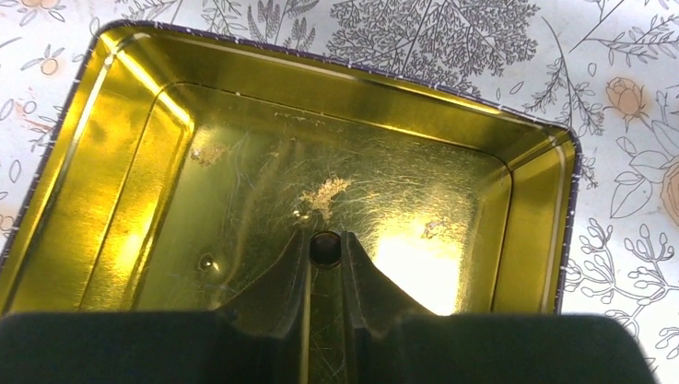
The distance between the lens and the surface at (450, 272) is 16.9 cm.
The distance between the lens and the surface at (535, 12) is 19.9 cm.
The camera sees the surface at (502, 152) at a depth of 17.1 cm.
A string stretched from the surface at (535, 12) to the surface at (191, 67) would measure 16.9 cm.
As for the surface at (537, 286) and the surface at (443, 162), the farther away is the surface at (443, 162).
The straight-line distance between the surface at (450, 272) and the surface at (540, 195) is 4.7 cm.
From the viewpoint of this photo, the surface at (540, 195) is 15.3 cm away.
